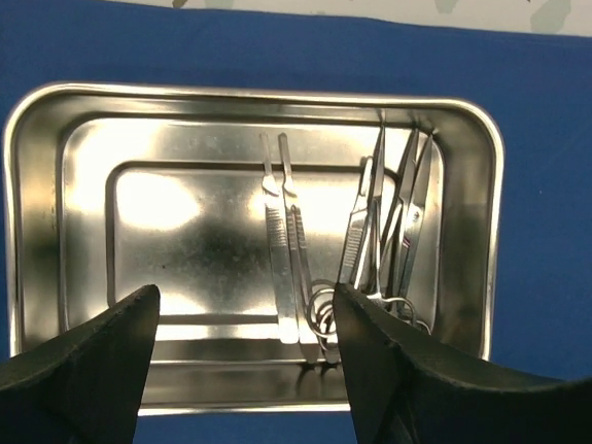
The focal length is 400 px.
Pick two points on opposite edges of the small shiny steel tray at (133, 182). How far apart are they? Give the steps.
Actual size ≈ 15.7 cm
Opposite edges: (244, 410), (255, 90)
Size in pixels = √((255 − 244)² + (410 − 90)²) = 320 px
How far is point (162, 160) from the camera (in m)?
0.231
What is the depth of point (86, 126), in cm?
22.5
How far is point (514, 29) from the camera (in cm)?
24.8
